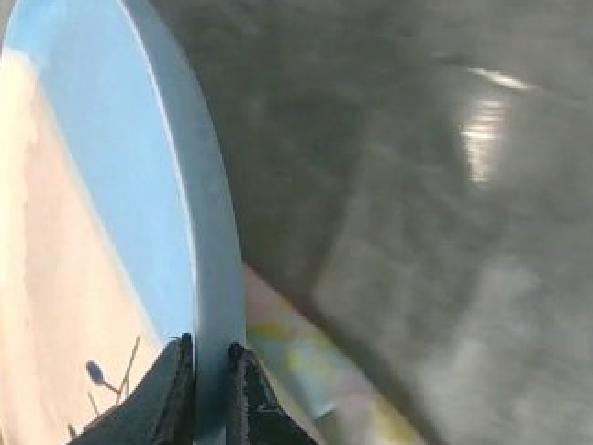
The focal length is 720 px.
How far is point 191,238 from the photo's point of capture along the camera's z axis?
141mm

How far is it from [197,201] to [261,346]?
0.110 meters

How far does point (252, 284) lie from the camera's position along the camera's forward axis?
25.9 centimetres

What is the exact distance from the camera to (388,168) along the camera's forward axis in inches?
9.55

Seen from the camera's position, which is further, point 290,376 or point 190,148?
point 290,376

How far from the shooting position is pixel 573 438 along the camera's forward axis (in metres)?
0.231

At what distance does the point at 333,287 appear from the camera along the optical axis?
25.8 cm

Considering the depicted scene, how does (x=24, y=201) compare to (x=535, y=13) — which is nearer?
(x=535, y=13)

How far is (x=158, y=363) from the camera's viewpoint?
128 millimetres

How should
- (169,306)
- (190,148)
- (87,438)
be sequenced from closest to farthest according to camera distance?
(87,438), (190,148), (169,306)

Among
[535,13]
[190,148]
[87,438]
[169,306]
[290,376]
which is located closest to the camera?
[87,438]

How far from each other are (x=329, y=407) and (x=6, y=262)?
4.97 inches

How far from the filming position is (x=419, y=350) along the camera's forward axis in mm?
248

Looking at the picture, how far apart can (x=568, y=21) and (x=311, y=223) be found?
0.102 meters

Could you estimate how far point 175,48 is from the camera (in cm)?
16.0

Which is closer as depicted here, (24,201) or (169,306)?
(169,306)

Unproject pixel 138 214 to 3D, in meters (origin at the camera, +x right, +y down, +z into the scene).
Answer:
(-0.044, -0.002, 0.200)

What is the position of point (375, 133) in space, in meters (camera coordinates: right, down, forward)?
(0.026, -0.029, 0.242)

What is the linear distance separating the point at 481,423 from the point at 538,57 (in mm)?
118

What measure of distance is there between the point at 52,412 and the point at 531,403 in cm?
16.2

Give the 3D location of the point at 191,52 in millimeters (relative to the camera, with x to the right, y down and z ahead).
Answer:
(-39, -62, 267)

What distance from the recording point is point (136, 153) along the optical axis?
19.8 cm

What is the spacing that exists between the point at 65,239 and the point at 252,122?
0.079m
